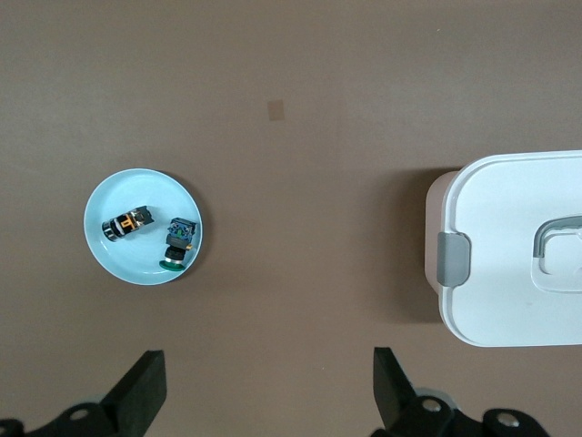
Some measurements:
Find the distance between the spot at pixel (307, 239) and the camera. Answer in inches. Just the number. 22.3
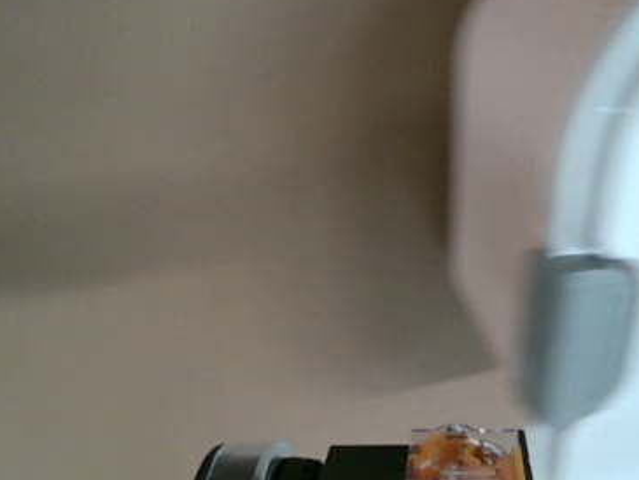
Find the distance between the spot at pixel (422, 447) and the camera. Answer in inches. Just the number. 5.4
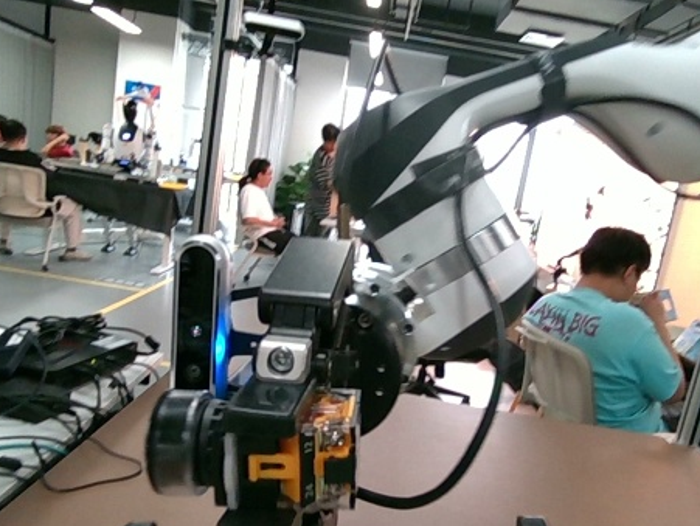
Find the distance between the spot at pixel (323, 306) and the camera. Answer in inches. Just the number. 12.0
